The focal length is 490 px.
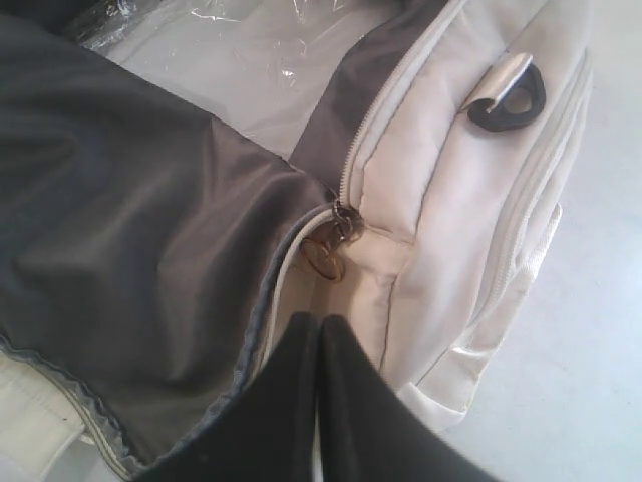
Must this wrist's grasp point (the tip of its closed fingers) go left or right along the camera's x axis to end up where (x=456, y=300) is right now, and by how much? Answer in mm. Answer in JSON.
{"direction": "right", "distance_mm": 61}

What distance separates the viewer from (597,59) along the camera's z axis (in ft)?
1.51

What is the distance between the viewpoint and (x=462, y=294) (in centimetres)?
21.8

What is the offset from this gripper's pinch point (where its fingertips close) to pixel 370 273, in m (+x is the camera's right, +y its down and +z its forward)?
(0.023, -0.008, 0.102)

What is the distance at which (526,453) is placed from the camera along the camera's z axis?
34.3 centimetres

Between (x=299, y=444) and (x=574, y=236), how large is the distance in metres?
0.39

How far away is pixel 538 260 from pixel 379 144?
8.12 inches

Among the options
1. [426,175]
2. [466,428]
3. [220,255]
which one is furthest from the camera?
[466,428]

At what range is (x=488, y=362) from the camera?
33.6 cm

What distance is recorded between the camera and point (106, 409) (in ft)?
1.07

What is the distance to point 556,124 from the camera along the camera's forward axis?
245mm

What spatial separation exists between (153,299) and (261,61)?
0.21m

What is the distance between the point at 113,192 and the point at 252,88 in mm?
135

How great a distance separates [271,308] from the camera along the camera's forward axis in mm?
251

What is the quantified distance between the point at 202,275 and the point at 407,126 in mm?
153

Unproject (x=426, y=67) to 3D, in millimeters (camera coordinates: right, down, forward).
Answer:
(52, -74, 242)

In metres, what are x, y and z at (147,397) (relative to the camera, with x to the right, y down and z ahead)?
(-0.110, 0.114, 0.321)

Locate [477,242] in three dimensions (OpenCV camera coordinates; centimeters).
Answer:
(7.0, 1.0, 21.8)

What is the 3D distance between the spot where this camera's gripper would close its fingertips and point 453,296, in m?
0.11

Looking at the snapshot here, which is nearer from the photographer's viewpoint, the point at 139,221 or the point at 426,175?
the point at 426,175

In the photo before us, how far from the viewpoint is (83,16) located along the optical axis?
40.0 cm

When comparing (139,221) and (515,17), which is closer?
(515,17)

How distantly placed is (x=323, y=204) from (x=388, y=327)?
65 mm

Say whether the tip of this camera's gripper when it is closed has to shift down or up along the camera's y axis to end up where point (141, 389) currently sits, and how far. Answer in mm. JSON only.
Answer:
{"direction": "down", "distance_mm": 77}

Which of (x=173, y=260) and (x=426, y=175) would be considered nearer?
(x=426, y=175)

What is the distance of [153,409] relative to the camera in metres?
0.32

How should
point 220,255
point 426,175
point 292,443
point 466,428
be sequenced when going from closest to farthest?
1. point 292,443
2. point 426,175
3. point 220,255
4. point 466,428
